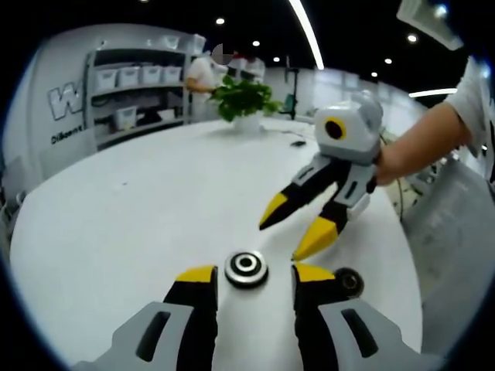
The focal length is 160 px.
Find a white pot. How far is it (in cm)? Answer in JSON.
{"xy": [246, 124], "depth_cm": 76.1}
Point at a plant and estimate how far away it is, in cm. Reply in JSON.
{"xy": [243, 98], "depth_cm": 66.6}
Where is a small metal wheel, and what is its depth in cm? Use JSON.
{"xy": [246, 268], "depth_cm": 14.3}
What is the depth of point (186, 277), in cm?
8.3
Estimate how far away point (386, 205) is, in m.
0.284
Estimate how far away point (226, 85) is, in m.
0.687
